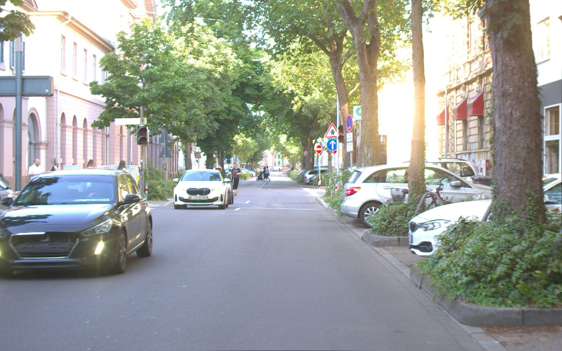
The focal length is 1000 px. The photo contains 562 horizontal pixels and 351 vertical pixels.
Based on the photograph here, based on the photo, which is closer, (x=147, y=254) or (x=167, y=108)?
(x=147, y=254)

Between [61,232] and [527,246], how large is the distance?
6439mm

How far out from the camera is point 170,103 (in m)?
53.9

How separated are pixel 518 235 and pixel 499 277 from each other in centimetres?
79

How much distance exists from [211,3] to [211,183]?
24.3ft

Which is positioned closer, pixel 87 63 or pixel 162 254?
pixel 162 254

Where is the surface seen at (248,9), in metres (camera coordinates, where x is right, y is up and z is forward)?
(-1.15, 6.12, 38.00)

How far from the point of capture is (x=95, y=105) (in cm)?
6061

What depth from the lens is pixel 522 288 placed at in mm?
9484

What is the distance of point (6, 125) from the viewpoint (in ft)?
133

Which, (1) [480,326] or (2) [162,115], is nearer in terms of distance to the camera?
(1) [480,326]

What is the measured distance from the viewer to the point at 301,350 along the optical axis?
8191 mm

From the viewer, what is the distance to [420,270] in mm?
14468

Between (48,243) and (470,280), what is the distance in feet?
19.8

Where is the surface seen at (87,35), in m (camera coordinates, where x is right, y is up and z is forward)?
(-11.12, 7.91, 58.35)

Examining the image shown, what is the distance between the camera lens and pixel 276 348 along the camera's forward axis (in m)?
8.27

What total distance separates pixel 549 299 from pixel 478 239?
1.76 meters

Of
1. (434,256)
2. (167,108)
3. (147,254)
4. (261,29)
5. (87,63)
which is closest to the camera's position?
(434,256)

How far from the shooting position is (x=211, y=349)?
823 centimetres

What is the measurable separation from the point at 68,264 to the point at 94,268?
350mm

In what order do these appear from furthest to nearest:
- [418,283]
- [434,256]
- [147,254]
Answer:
[147,254] → [434,256] → [418,283]

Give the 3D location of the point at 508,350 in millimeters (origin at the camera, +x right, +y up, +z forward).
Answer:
(1885, -1457, 8227)

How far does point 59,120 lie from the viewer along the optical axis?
52.1 m
